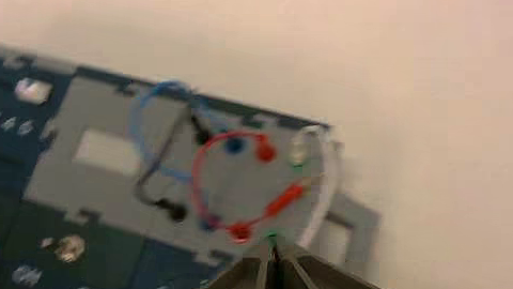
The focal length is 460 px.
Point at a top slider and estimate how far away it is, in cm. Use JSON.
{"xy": [31, 90], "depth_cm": 33.4}
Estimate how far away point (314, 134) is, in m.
0.307
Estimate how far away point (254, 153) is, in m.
0.314
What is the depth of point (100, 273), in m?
0.307
